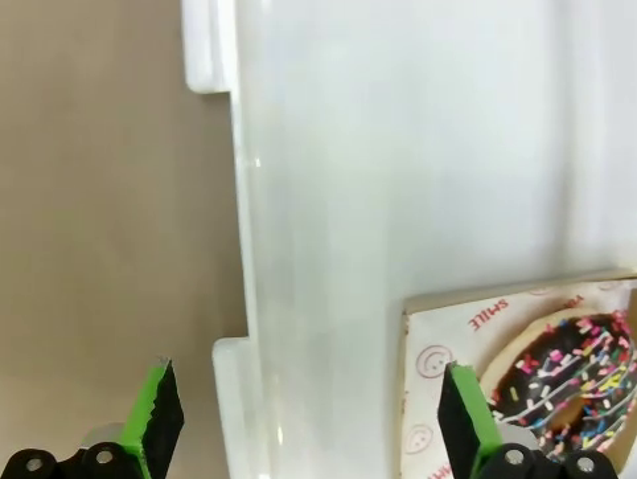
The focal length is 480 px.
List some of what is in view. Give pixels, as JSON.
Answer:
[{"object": "sprinkled chocolate ring donut", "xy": [570, 377]}]

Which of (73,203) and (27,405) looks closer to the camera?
(73,203)

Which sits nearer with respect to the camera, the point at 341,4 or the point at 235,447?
the point at 341,4

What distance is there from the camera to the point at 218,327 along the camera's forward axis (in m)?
0.213

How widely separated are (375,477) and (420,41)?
212 millimetres

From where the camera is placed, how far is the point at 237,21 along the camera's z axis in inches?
6.70

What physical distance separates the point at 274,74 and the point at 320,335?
11.2 cm

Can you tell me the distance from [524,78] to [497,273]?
3.46 inches

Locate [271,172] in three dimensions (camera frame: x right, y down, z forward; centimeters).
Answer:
(-1.9, -2.7, 19.0)

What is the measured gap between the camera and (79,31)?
0.575ft

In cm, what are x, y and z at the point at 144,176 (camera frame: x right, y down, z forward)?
(-7.4, -2.7, 19.4)

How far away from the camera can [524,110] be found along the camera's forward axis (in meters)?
0.193

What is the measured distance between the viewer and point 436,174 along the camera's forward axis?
197mm

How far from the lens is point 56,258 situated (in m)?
0.199

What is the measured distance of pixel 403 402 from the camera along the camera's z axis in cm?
21.7

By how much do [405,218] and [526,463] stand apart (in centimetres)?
12.5

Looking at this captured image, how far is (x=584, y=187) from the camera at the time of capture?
0.204 m
